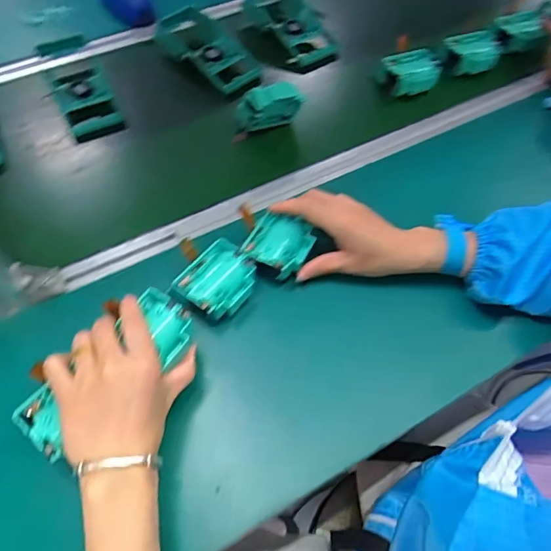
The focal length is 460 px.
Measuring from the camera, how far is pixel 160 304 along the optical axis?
0.426 meters

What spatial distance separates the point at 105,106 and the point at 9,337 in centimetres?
37.9

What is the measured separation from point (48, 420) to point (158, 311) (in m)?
0.124

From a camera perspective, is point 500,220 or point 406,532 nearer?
point 406,532

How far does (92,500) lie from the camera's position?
1.066 feet

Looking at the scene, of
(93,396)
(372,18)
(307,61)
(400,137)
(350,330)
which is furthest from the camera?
(372,18)

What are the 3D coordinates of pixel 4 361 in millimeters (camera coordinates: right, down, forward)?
(-288, 92, 488)

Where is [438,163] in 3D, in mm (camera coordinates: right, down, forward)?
(220, -152, 619)

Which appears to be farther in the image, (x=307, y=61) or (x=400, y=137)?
(x=307, y=61)

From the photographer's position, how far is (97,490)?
1.077 ft

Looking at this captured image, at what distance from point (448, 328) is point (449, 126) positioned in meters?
0.309

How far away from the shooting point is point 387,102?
68.4cm

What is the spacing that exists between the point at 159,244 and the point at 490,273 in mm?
373

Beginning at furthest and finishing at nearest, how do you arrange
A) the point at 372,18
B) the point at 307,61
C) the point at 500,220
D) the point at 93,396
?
the point at 372,18, the point at 307,61, the point at 500,220, the point at 93,396

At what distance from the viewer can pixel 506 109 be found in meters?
0.646

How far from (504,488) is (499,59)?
2.212 ft

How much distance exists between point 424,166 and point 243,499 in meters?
0.465

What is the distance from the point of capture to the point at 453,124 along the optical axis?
25.52 inches

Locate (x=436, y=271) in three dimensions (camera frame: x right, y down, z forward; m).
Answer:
(0.173, -0.004, 0.493)

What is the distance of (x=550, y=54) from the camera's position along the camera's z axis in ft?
2.195

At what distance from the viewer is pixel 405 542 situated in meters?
0.361

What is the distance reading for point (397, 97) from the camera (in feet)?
2.226

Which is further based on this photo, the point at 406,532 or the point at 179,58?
the point at 179,58
